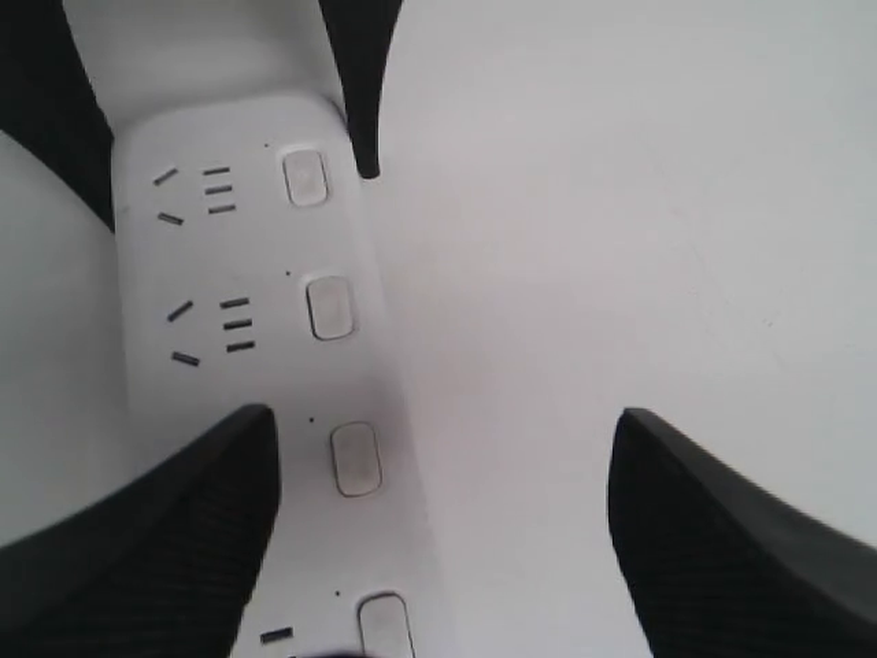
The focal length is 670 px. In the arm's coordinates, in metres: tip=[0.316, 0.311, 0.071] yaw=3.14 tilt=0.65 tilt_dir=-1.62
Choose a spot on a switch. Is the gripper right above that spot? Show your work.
Switch: at (303, 165)
Spot straight below the gripper: (429, 493)
Gap right in the image ≈ -0.039 m
Gap up in the image ≈ 0.093 m
Image right, in the arm's axes = (cos(yaw), sin(yaw)) = (cos(3.14), sin(3.14)) = (-1.000, 0.002)
Image up, in the arm's axes = (-sin(yaw), cos(yaw)) = (-0.002, -1.000)
Move = gap right · image right + gap up · image up = -0.039 · (-1.000, 0.002) + 0.093 · (-0.002, -1.000) = (0.039, -0.093) m
New position = tip + move = (0.316, 0.311) + (0.039, -0.093) = (0.355, 0.218) m
Length of the move = √(0.039² + (-0.093)²) = 0.101 m
Lined up (within 0.02 m)? 0.101 ≥ 0.02, so no
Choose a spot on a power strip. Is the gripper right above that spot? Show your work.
Power strip: at (251, 284)
Spot straight below the gripper: (429, 493)
Gap right in the image ≈ -0.050 m
Gap up in the image ≈ 0.055 m
Image right, in the arm's axes = (cos(yaw), sin(yaw)) = (cos(3.14), sin(3.14)) = (-1.000, 0.002)
Image up, in the arm's axes = (-sin(yaw), cos(yaw)) = (-0.002, -1.000)
Move = gap right · image right + gap up · image up = -0.050 · (-1.000, 0.002) + 0.055 · (-0.002, -1.000) = (0.050, -0.055) m
New position = tip + move = (0.316, 0.311) + (0.050, -0.055) = (0.366, 0.256) m
Length of the move = √(0.050² + (-0.055)²) = 0.074 m
Lined up (within 0.02 m)? 0.074 ≥ 0.02, so no
